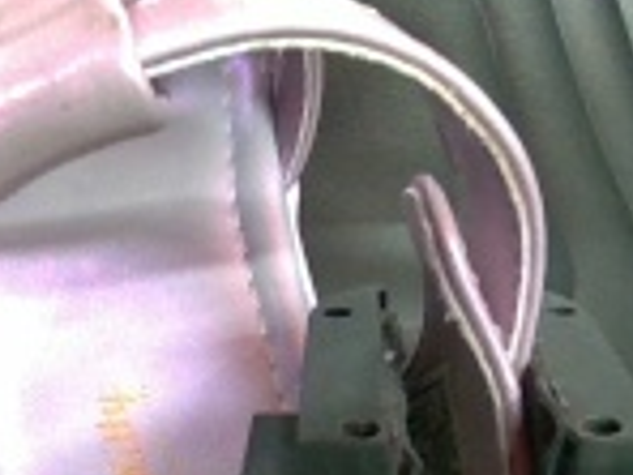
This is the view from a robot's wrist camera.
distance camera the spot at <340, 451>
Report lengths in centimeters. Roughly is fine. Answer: ~8cm
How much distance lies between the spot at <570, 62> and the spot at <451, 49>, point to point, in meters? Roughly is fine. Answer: ~0.03m
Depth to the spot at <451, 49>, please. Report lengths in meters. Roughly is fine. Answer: ~0.19m
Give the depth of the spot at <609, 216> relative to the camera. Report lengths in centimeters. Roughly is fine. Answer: ~18cm
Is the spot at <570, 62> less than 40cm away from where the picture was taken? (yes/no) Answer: yes
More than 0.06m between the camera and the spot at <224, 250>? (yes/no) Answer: yes
